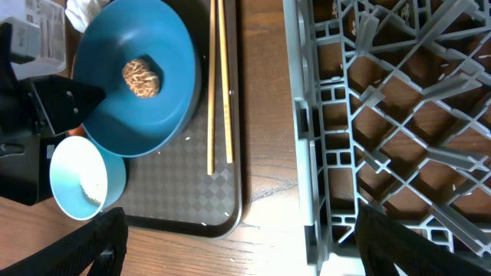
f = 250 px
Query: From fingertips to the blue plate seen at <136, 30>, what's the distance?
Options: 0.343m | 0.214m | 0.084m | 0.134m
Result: 0.343m
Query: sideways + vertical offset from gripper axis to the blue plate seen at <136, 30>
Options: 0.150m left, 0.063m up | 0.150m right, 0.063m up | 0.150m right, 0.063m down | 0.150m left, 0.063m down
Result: 0.150m left, 0.063m up
